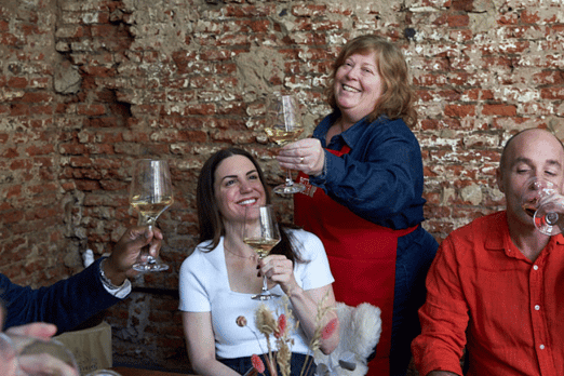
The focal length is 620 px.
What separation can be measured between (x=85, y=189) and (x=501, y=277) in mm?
2653

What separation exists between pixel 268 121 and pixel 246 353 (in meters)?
0.86

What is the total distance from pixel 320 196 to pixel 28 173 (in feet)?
6.42

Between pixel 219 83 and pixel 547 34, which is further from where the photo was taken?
pixel 219 83

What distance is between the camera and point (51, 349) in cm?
75

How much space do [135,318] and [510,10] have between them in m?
2.73

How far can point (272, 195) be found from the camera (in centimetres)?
337

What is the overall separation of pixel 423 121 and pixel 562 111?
0.65m

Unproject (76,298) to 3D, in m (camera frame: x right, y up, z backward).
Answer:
(-0.67, -0.36, -2.04)

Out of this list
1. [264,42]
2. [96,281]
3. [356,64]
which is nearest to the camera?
[96,281]

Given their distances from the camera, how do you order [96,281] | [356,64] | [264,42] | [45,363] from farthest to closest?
[264,42] → [356,64] → [96,281] → [45,363]

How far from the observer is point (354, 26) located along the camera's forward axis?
317 cm

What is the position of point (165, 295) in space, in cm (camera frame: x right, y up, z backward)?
(-69, -64, -371)

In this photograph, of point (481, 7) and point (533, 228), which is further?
point (481, 7)

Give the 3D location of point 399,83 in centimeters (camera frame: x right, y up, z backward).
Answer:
(51, 45, -265)

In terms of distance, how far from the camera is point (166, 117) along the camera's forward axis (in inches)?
142

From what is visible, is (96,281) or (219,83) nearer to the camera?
(96,281)

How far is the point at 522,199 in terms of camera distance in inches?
73.9

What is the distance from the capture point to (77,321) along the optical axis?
2068 millimetres

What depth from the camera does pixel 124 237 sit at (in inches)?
74.7

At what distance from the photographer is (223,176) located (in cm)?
251

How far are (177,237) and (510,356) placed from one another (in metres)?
2.07

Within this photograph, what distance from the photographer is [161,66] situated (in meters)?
3.58
